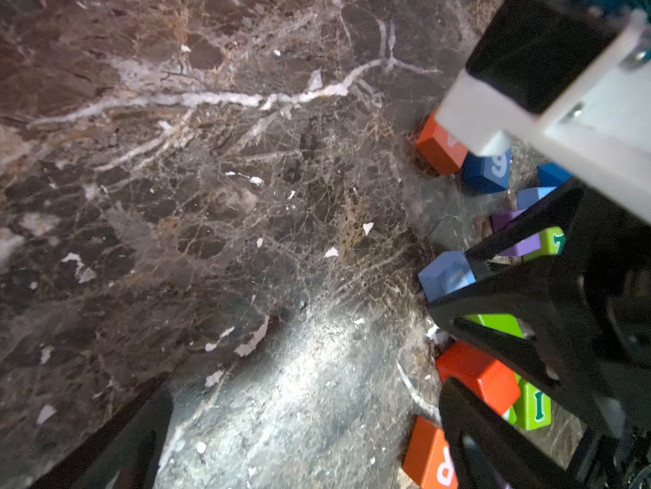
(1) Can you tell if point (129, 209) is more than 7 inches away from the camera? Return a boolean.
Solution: false
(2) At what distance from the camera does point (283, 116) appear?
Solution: 6 inches
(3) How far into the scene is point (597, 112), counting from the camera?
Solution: 3 inches
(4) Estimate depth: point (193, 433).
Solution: 5 inches
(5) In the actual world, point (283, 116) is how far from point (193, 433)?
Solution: 6 inches
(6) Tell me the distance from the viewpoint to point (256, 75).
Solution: 5 inches
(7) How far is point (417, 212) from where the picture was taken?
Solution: 7 inches
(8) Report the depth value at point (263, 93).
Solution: 5 inches
